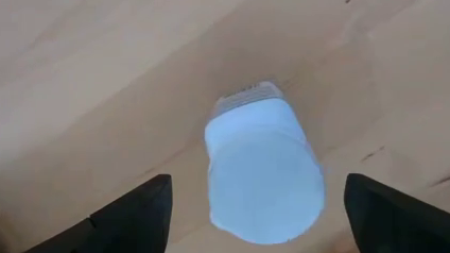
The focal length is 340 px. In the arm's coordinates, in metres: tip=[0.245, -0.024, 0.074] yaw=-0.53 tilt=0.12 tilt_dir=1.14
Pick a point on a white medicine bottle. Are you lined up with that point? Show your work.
White medicine bottle: at (263, 181)
Going straight down, the gripper lands at: (255, 188)
Gap right in the image: about 0.003 m
Gap up in the image: about 0.003 m
Image right, in the arm's axes = (cos(yaw), sin(yaw)) = (cos(-0.53), sin(-0.53)) = (0.863, -0.506)
Image up, in the arm's axes = (-sin(yaw), cos(yaw)) = (0.506, 0.863)
Move = gap right * image right + gap up * image up = 0.003 * (0.863, -0.506) + 0.003 * (0.506, 0.863) = (0.004, 0.001) m
Goal = tip + move = (0.245, -0.024) + (0.004, 0.001) = (0.249, -0.023) m
Distance to move = sqrt(0.004^2 + 0.001^2) = 0.004 m
Lined up (within 0.02 m)? 0.004 < 0.02, so yes
